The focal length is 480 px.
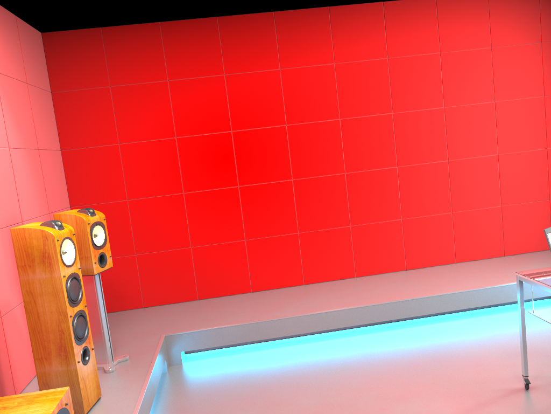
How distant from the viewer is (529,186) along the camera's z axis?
4641 millimetres

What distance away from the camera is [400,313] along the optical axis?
379 cm

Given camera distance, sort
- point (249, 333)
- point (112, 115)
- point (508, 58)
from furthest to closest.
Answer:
point (508, 58)
point (112, 115)
point (249, 333)

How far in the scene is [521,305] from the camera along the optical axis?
2.71m

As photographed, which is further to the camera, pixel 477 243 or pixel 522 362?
pixel 477 243

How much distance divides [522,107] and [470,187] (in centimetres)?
91

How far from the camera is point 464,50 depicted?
4439 millimetres

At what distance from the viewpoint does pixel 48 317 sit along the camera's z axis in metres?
2.48

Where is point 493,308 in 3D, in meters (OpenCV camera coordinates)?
(1.85, 0.86, 4.06)

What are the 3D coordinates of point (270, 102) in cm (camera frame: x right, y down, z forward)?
(-4, -94, 431)

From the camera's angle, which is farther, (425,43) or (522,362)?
(425,43)

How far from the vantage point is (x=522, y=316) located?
2718mm

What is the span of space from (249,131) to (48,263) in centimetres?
230

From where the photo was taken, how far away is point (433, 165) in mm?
4522

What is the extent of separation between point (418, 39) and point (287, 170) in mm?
1699

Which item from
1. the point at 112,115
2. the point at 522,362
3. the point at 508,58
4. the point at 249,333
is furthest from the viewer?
the point at 508,58

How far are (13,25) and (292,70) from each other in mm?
2225

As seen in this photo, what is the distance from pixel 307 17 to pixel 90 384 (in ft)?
11.1

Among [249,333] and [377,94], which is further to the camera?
[377,94]

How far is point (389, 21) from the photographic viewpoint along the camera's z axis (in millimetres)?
4342

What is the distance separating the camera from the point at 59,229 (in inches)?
98.4

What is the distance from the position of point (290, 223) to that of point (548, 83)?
2.80 m

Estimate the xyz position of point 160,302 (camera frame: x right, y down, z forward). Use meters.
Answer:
(-1.06, 0.87, 4.39)
